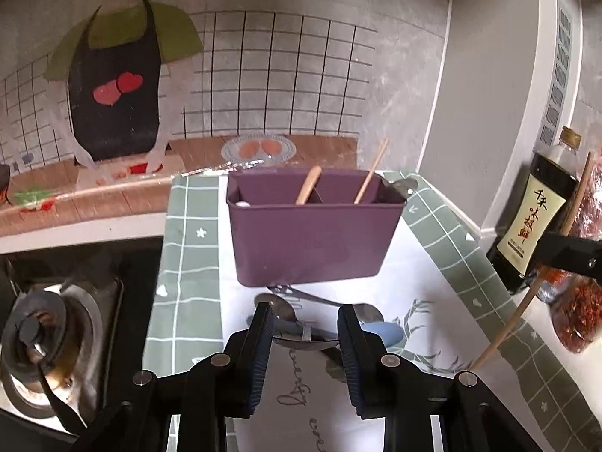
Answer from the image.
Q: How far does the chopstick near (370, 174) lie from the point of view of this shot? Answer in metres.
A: About 0.318 m.
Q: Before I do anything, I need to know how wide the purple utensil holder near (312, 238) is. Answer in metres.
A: About 0.180 m.
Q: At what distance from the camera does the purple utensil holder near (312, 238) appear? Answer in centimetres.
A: About 26.7 cm.
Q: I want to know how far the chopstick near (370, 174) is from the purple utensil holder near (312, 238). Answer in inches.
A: About 4.8 in.
